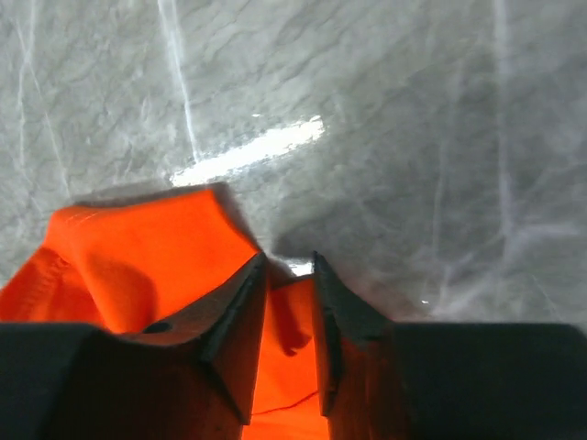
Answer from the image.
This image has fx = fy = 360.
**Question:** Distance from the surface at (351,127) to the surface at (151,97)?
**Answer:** About 3 in

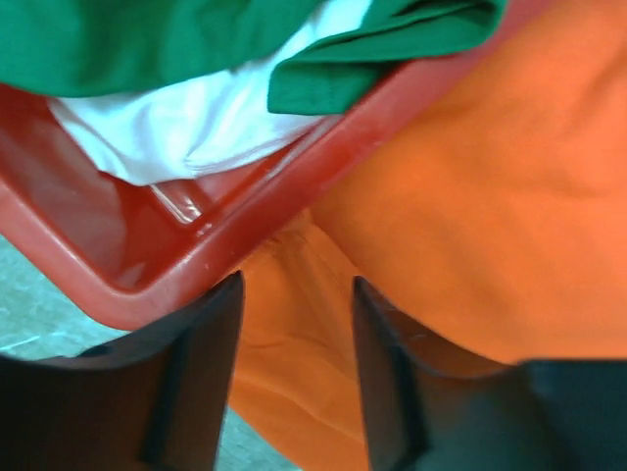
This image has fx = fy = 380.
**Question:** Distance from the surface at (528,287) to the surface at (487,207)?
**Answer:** About 2 in

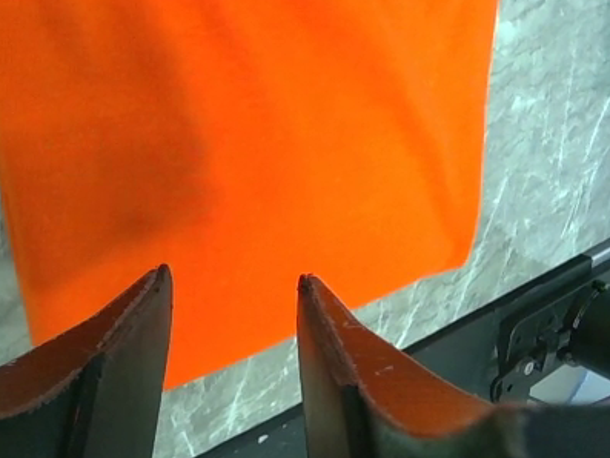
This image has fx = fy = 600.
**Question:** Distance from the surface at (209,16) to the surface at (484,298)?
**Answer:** About 11 in

